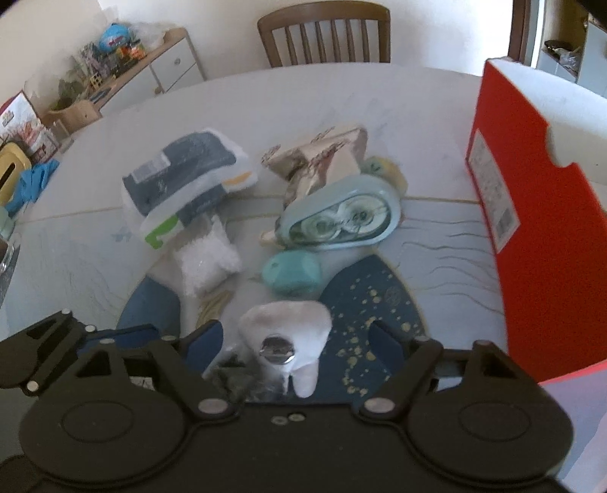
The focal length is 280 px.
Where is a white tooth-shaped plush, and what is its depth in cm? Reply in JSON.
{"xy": [281, 331], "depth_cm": 14.0}
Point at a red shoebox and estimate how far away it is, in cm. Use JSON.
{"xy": [536, 199], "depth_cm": 11.3}
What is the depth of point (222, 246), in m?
0.198
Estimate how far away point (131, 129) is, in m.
0.406
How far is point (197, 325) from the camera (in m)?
0.194
